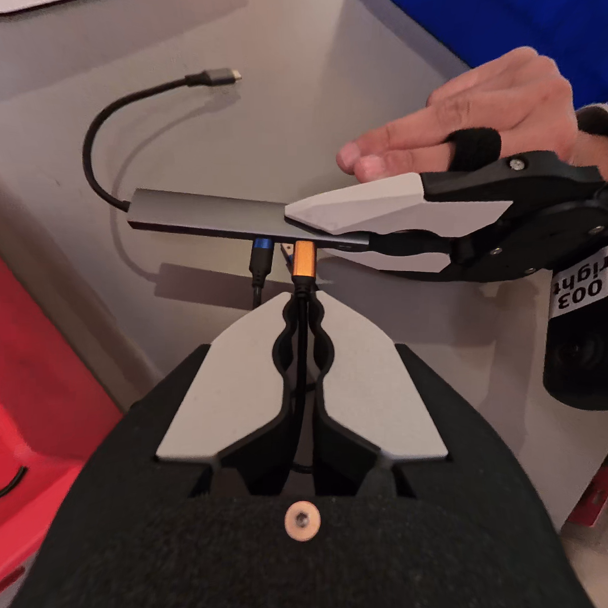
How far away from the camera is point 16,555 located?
10.3cm

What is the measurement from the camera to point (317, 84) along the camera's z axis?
0.871ft

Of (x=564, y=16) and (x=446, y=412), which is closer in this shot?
(x=446, y=412)

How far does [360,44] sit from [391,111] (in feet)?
0.265

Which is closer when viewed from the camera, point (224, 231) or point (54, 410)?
point (54, 410)

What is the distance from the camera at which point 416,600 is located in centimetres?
3.9

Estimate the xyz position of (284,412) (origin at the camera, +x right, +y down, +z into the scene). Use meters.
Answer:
(-0.005, 0.027, 0.071)

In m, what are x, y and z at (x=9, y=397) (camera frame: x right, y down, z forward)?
(-0.079, 0.025, 0.079)

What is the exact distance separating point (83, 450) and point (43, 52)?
0.982 ft

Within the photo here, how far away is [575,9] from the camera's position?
0.743ft

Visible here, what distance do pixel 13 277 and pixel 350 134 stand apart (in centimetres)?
25.8

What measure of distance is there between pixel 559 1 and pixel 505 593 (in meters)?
0.369

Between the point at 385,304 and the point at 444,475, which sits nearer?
the point at 444,475

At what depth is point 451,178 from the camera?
0.126 m

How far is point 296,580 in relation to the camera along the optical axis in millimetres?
41

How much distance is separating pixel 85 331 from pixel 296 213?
0.474 ft

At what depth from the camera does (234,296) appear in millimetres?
197

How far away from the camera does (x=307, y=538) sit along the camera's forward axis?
0.046 meters

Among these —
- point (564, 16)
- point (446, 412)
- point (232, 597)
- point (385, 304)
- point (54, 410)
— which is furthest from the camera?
point (564, 16)

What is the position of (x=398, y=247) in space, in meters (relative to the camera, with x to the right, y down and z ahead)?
(0.055, -0.032, 0.169)

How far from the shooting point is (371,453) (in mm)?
62

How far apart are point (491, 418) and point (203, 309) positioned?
208mm

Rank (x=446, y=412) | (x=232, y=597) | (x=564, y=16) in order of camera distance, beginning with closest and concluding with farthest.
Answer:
(x=232, y=597) → (x=446, y=412) → (x=564, y=16)
